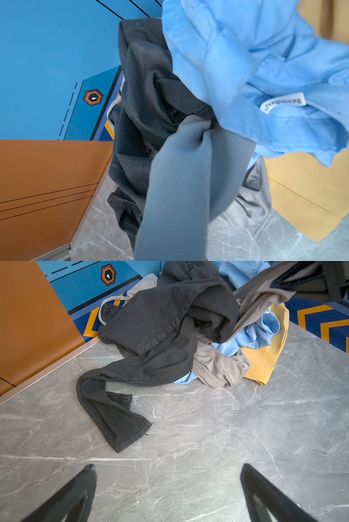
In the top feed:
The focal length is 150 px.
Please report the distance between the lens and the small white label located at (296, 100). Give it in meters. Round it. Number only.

0.13

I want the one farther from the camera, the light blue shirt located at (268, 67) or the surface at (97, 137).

surface at (97, 137)

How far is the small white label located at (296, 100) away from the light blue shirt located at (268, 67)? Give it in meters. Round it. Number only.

0.05

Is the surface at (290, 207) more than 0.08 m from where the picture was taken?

yes

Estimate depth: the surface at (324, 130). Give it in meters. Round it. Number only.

0.14

